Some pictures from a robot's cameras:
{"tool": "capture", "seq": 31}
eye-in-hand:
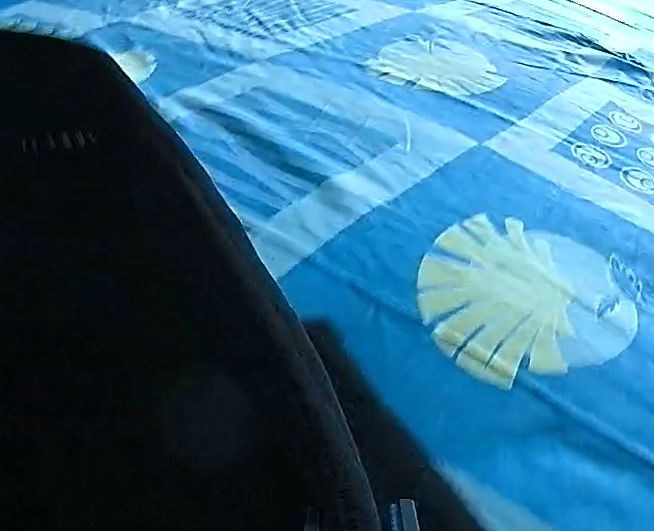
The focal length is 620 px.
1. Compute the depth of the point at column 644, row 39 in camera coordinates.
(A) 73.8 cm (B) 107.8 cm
A
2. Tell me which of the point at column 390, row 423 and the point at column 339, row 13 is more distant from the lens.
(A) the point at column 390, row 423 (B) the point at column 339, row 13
B
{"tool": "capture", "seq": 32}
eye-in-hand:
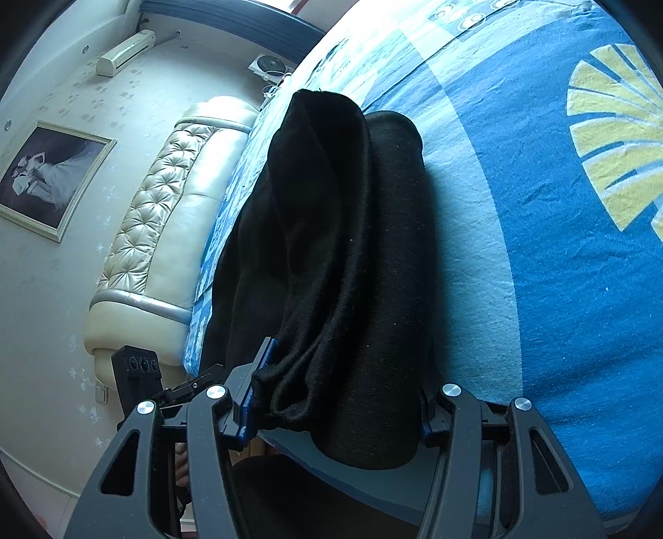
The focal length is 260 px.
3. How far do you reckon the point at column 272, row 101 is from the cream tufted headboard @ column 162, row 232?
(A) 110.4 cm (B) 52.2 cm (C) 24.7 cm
A
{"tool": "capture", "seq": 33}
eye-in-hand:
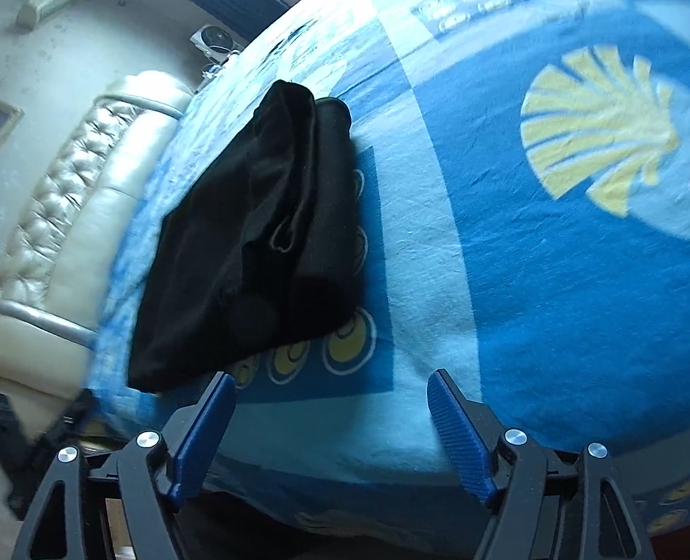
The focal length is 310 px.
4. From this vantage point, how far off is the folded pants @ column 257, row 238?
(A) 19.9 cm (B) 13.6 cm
B
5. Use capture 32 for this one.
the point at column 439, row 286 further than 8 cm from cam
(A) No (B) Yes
B
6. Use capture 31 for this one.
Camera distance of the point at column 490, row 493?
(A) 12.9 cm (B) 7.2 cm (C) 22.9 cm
C
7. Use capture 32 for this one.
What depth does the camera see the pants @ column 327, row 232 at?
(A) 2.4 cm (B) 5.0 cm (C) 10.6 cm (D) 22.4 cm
C
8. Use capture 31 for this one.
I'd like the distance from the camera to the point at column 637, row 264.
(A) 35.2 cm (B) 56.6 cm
A
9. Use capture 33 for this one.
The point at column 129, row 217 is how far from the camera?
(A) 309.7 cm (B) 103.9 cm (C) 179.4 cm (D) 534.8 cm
B
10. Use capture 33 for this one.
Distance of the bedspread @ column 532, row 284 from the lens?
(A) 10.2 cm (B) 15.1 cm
A
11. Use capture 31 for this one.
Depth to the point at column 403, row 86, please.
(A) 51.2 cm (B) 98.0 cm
A
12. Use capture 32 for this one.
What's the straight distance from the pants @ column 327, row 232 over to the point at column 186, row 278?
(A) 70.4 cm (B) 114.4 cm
B
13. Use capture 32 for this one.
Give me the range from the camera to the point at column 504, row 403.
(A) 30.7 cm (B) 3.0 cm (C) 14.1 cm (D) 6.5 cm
D
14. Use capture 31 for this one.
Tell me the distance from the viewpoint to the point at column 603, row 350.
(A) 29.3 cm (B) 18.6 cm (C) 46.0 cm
A
